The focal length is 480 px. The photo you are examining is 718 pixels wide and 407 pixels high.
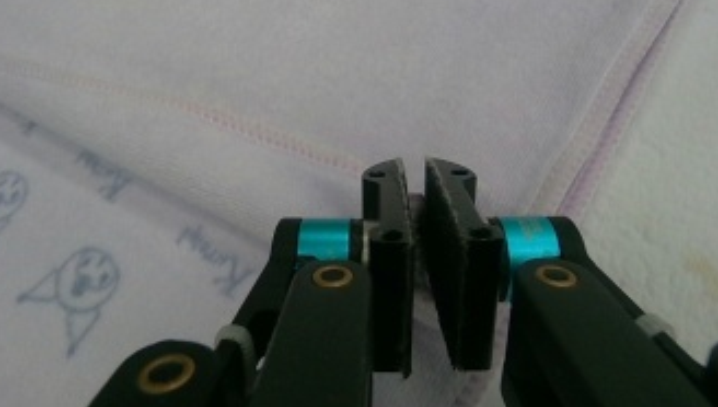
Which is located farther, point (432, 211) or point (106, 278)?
point (106, 278)

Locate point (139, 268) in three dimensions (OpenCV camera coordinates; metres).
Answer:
(-0.062, 0.018, 0.136)

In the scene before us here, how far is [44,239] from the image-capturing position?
5.81 inches

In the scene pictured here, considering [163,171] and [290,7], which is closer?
[163,171]

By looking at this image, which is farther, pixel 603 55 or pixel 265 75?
pixel 265 75

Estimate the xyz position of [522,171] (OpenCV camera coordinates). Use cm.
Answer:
(4.3, -0.9, 12.6)

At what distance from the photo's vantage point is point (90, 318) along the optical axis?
0.13m

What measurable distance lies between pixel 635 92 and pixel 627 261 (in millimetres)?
51

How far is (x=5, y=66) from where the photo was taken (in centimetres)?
19.5

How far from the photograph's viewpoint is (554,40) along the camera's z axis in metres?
0.14

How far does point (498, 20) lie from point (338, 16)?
0.183 ft

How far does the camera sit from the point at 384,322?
0.08m

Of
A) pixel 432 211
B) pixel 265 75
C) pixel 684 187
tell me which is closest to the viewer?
pixel 432 211

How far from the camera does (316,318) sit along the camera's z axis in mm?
61

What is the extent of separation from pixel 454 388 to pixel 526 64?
98mm

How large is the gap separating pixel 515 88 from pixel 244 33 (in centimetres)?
10.0

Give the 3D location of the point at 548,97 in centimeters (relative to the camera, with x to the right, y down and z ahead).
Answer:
(5.5, -3.1, 13.5)

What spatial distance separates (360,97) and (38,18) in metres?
0.16

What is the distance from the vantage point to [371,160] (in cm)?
13.4

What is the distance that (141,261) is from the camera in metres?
0.14

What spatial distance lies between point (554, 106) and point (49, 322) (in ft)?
0.51

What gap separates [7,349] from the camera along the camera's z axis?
0.433 feet

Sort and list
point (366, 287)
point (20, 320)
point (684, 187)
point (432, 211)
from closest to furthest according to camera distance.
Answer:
1. point (366, 287)
2. point (432, 211)
3. point (684, 187)
4. point (20, 320)
